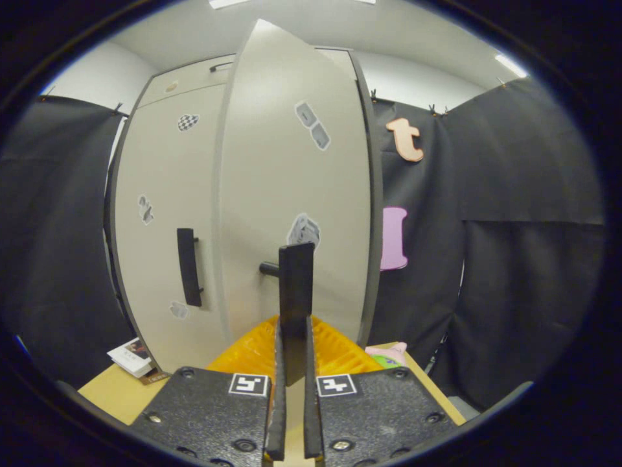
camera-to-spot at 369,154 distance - 0.317 meters
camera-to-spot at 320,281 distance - 0.326 meters
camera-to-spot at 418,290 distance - 0.909 meters
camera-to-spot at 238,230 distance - 0.313 meters
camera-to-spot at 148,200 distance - 0.294 meters
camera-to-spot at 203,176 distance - 0.302 meters
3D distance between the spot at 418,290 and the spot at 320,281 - 0.819 meters
